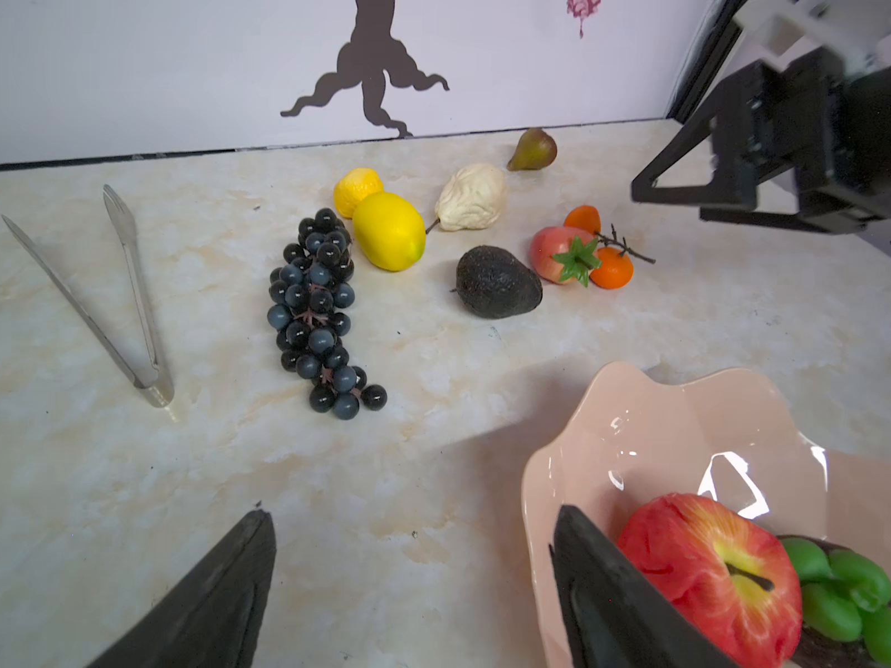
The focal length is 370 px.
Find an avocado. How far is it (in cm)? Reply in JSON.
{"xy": [498, 286], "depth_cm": 30.9}
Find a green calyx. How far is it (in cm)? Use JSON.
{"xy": [579, 260], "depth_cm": 35.3}
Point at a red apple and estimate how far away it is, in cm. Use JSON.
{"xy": [713, 562], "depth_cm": 17.2}
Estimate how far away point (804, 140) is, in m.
0.186
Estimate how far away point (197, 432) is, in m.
0.260
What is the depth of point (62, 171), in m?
0.434
